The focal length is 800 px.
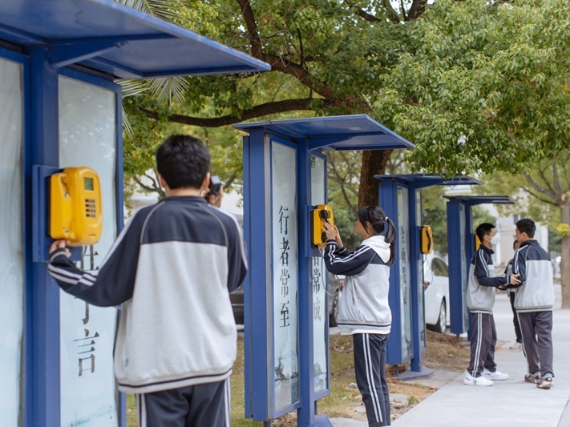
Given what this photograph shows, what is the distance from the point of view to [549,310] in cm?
906

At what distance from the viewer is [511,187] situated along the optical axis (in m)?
26.1

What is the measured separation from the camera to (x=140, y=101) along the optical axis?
1131cm

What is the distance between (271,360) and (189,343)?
3004mm

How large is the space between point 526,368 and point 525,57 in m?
4.08

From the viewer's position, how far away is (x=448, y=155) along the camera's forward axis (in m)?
9.41

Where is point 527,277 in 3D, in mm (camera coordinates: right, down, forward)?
(2728, 723, 9087)

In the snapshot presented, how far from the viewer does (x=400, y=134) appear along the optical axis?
9415mm

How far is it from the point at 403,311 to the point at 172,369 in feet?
23.3

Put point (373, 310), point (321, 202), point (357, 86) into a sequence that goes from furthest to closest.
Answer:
point (357, 86)
point (321, 202)
point (373, 310)

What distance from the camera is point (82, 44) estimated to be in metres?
3.77

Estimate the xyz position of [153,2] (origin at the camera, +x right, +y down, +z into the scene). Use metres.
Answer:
(-1.39, -2.23, 8.47)

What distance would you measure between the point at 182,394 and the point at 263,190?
296cm

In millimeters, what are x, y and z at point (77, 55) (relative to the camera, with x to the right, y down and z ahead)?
(-980, -745, 3782)

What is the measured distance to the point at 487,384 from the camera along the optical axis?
9.29 metres

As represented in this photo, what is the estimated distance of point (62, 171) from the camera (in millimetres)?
3793

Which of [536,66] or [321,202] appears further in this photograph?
[536,66]

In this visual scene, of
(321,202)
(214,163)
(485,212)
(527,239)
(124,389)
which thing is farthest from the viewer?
(485,212)

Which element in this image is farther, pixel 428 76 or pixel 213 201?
pixel 428 76

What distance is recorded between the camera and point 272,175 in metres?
6.21

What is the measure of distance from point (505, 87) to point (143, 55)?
654 cm

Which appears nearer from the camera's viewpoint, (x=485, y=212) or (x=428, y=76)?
(x=428, y=76)

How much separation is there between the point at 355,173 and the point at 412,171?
1108 centimetres
